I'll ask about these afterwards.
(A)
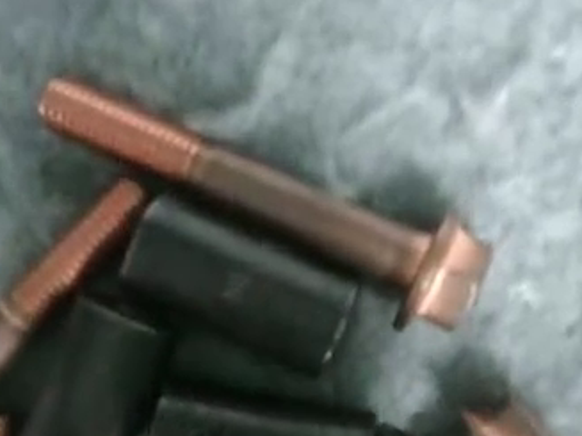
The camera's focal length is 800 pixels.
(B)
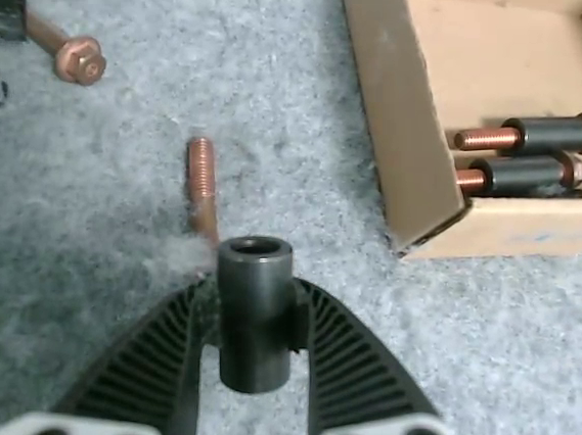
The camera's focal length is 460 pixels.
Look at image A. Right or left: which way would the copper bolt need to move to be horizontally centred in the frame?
Left
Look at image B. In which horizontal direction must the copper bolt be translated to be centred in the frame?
Right
